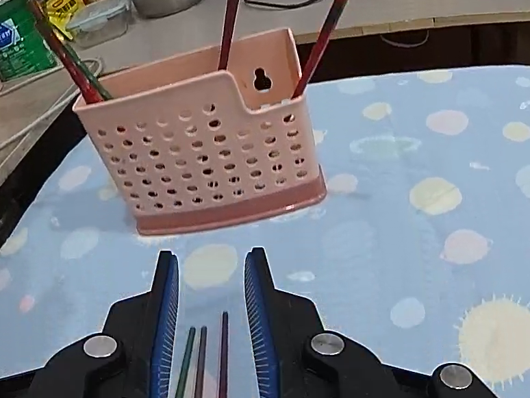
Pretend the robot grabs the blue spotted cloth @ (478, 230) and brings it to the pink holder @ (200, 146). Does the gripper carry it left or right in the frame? left
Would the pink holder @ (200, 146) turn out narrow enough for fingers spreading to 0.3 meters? yes
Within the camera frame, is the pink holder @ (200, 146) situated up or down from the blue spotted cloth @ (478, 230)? up
